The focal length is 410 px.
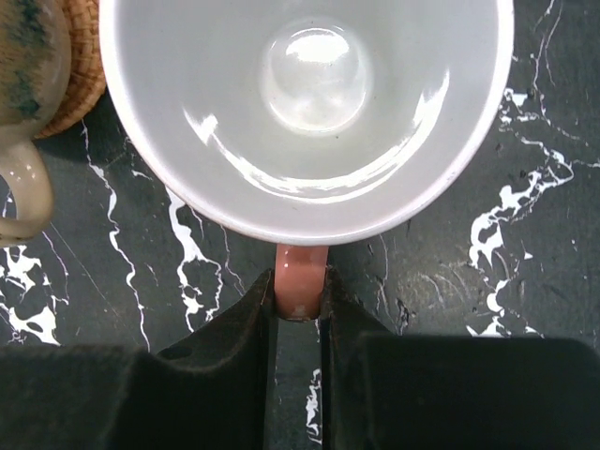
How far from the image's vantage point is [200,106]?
0.107 meters

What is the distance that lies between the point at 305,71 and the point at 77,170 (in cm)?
14.8

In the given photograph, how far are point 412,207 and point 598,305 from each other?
16.7 cm

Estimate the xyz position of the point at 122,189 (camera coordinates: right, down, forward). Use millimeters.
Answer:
(-91, -18, 214)

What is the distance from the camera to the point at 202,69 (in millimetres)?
109

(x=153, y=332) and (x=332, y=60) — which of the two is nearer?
(x=332, y=60)

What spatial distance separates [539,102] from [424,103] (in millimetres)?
114

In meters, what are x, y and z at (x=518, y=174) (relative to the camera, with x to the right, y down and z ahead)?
(0.104, -0.024, 0.188)

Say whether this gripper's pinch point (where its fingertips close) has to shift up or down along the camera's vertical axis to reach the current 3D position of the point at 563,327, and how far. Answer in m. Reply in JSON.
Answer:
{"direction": "down", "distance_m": 0.033}

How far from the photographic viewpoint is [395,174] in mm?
101

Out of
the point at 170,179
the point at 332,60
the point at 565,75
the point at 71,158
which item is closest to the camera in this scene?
the point at 170,179

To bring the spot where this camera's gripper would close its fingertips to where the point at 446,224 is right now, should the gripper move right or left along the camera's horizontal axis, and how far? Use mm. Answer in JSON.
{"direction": "right", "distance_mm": 72}

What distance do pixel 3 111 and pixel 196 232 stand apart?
0.306 ft

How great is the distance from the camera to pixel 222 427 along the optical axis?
0.202 feet

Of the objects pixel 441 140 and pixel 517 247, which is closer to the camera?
pixel 441 140

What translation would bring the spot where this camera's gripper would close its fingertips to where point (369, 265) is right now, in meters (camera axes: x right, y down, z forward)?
(0.035, 0.001, 0.054)

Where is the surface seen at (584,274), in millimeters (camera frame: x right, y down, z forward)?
(140, 24, 191)

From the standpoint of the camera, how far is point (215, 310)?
218 mm

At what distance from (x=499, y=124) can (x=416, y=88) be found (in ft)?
0.333

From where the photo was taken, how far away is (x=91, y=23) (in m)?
0.197

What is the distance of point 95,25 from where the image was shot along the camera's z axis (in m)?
0.197

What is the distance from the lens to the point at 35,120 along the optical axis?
168mm

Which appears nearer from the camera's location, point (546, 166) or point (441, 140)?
point (441, 140)

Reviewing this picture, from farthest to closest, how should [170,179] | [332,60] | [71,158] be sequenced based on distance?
[71,158] > [332,60] > [170,179]

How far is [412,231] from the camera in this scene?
0.651ft

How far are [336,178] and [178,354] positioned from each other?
0.200 feet

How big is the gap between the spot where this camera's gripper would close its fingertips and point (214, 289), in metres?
0.082
